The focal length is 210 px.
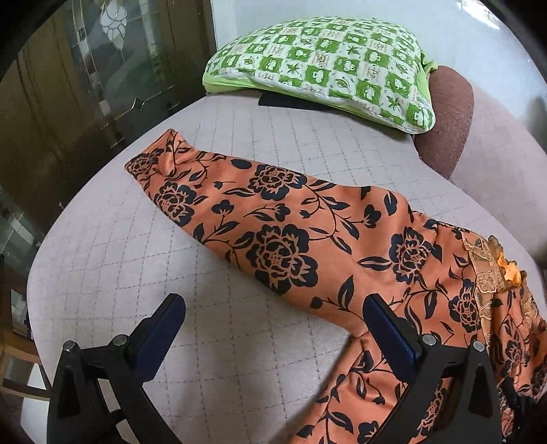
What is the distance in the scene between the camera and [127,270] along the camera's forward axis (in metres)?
0.203

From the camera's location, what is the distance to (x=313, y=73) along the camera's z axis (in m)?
0.294

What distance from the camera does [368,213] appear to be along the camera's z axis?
220 mm

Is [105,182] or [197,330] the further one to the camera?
[105,182]

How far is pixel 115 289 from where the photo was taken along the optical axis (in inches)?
7.46

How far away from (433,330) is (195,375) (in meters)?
0.233

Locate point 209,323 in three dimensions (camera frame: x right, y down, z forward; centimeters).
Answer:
(-5.8, 8.1, 17.5)

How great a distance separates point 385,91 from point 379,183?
16.9 centimetres

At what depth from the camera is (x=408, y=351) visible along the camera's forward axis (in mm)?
60

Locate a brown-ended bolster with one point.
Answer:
(448, 116)

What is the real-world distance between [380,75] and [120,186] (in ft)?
1.580

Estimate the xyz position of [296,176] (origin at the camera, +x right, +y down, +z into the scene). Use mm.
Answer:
(31, -75, 262)

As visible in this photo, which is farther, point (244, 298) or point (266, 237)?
point (266, 237)

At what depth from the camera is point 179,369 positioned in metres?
0.149

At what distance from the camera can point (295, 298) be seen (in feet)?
0.581

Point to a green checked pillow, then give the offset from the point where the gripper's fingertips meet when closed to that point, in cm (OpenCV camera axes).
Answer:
(325,64), offset (9.5, -34.2, 14.7)

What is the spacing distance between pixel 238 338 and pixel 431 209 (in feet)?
1.012

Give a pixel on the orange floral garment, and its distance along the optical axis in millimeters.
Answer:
(291,219), 226 millimeters

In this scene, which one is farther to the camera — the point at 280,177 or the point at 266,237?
the point at 280,177

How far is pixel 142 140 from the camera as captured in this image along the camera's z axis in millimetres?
366
